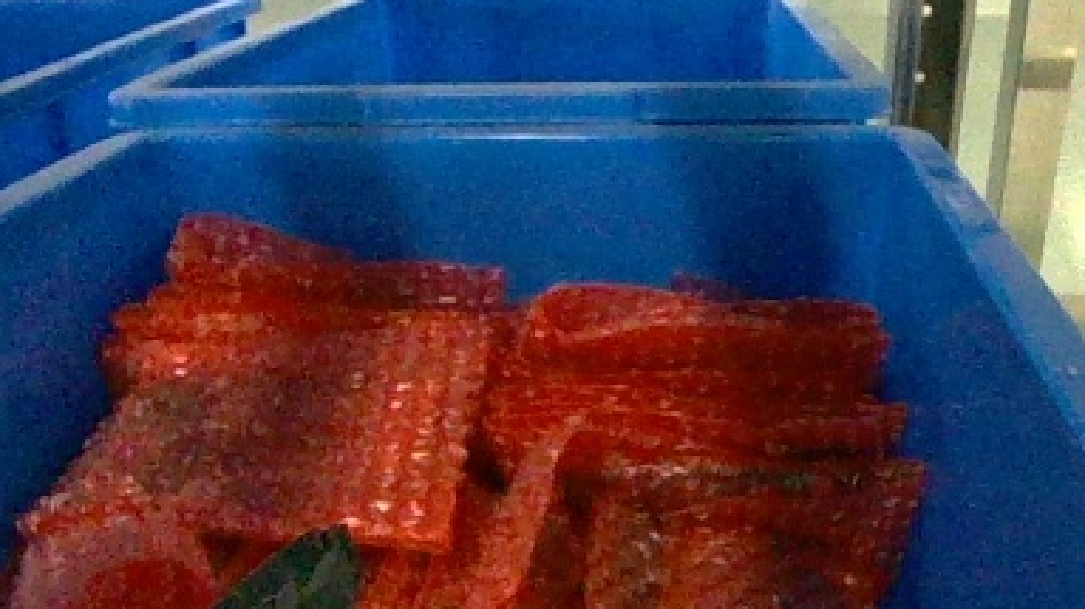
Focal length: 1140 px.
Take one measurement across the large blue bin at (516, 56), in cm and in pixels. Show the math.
Actual span: about 34.8 cm
Opposite edges: (196, 59), (859, 53)
Span in pixels = sqrt((859 - 196)^2 + (59 - 53)^2) = 663 px
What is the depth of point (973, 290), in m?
0.33
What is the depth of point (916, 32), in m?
0.76
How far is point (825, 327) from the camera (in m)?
0.41
